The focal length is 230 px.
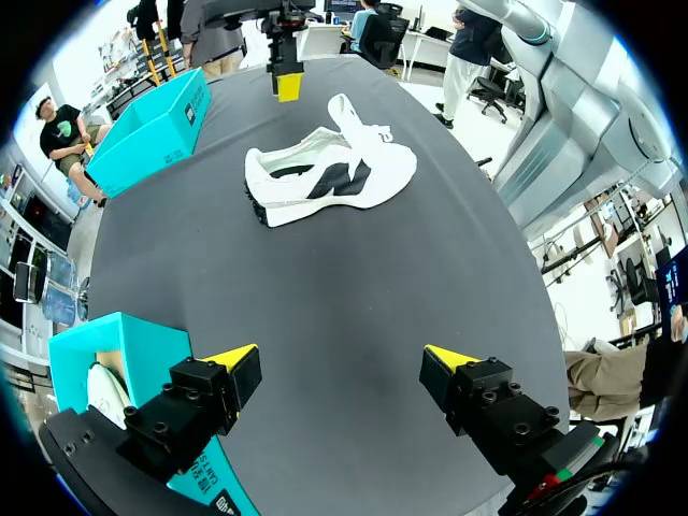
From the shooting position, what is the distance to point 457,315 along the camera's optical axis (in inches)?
12.15

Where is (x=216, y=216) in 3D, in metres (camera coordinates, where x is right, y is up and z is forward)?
(-0.219, 0.081, 0.347)

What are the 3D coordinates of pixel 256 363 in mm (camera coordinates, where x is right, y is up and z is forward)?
(-40, -47, 94)

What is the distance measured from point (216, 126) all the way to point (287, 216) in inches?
15.87

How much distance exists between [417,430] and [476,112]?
325.7 cm

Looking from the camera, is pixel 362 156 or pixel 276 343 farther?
pixel 362 156

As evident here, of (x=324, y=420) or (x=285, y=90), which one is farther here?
(x=324, y=420)

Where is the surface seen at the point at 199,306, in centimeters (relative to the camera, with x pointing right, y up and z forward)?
(-21.4, -6.5, 28.7)

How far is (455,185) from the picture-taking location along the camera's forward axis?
0.410 metres

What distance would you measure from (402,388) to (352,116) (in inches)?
14.59

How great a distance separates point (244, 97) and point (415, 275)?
70.3 centimetres

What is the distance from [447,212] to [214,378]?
1.379 ft

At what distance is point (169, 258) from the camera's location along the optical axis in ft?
1.021

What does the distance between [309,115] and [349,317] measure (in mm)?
480

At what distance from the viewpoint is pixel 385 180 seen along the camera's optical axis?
13.61 inches

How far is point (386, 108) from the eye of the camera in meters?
0.511

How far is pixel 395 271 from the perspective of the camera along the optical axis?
329 millimetres

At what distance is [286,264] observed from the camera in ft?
1.058

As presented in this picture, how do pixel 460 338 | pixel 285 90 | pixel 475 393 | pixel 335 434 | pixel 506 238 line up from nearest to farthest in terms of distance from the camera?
pixel 475 393 → pixel 285 90 → pixel 335 434 → pixel 460 338 → pixel 506 238

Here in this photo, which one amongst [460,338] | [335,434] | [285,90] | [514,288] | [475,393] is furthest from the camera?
[514,288]

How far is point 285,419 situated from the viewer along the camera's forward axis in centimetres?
24.0

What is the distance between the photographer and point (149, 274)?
0.973 ft

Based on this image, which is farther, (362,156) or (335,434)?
(362,156)
